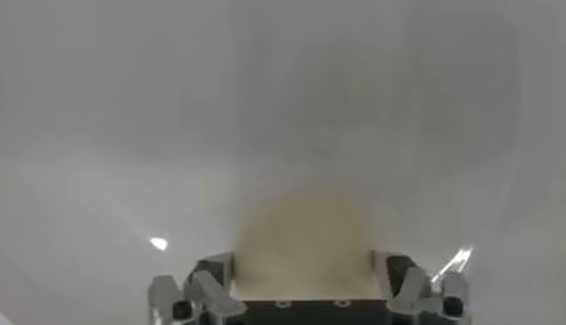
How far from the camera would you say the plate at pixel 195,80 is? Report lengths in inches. Roughly 8.6in
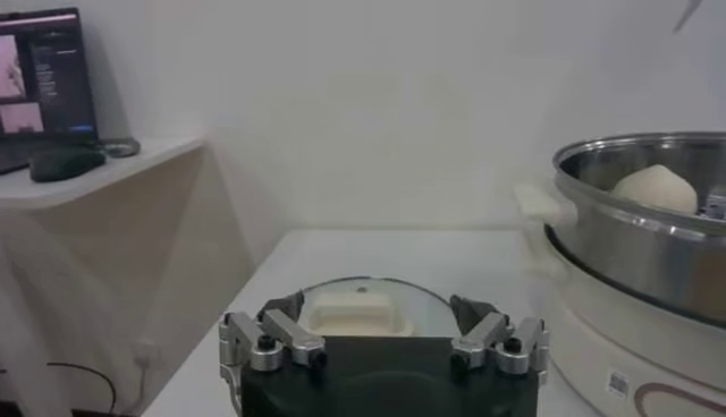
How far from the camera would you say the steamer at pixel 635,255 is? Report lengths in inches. Roughly 10.5in
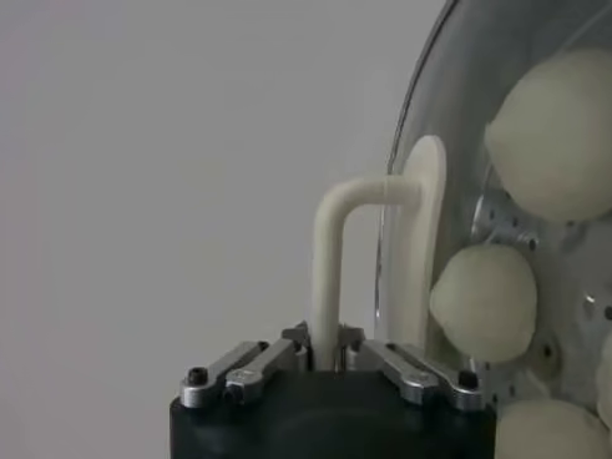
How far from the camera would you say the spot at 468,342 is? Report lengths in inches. Roughly 9.6in
